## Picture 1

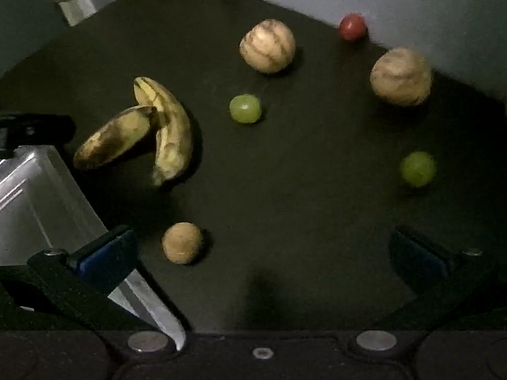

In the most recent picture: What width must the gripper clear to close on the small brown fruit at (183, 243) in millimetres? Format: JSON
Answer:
{"answer_mm": 29}
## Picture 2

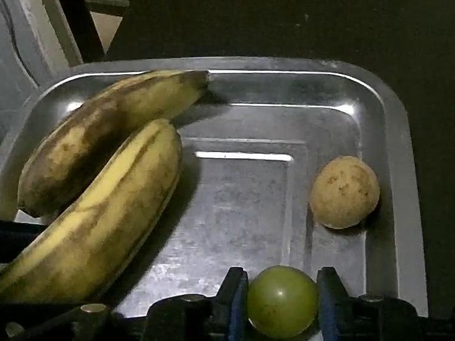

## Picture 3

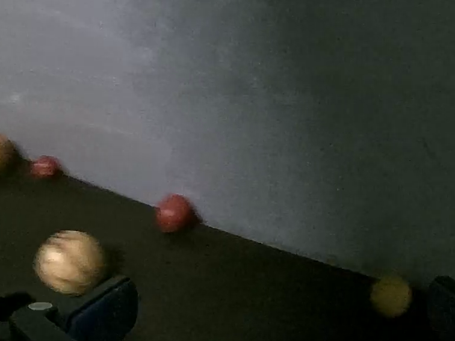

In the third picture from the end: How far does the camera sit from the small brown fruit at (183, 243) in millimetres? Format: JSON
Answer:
{"answer_mm": 251}
